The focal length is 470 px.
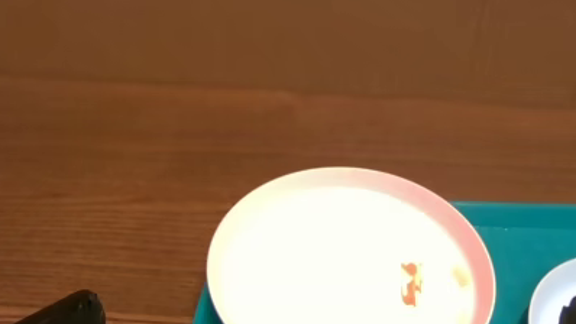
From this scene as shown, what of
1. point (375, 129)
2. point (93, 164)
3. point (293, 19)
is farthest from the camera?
point (293, 19)

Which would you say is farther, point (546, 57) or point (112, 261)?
point (546, 57)

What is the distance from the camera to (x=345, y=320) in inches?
11.57

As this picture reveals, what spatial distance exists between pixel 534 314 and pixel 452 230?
79mm

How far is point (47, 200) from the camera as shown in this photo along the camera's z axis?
1.364 ft

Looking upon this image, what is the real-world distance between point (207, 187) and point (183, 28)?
258 millimetres

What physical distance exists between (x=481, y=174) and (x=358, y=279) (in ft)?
0.660

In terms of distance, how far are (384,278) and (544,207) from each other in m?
0.164

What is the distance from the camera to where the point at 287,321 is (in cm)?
29.4

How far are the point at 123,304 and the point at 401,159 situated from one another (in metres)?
0.285

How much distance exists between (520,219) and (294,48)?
34.4cm

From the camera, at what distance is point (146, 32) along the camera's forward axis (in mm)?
605

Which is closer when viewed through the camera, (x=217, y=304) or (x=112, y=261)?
(x=217, y=304)

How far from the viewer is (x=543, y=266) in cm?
33.9

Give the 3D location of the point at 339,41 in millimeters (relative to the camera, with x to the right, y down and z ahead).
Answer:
(65, -151, 582)

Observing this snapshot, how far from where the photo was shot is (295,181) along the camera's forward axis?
37.1cm

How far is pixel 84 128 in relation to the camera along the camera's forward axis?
0.525m

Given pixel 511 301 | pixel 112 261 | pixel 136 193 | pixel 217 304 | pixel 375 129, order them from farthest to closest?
pixel 375 129
pixel 136 193
pixel 112 261
pixel 511 301
pixel 217 304

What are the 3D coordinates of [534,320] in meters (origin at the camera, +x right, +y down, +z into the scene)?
(0.150, 0.097, 0.274)

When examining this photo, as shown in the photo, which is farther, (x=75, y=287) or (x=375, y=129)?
(x=375, y=129)

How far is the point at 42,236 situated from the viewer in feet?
1.234

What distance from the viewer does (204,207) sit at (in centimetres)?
40.6

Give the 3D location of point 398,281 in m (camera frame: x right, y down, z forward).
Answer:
(0.076, 0.082, 0.317)
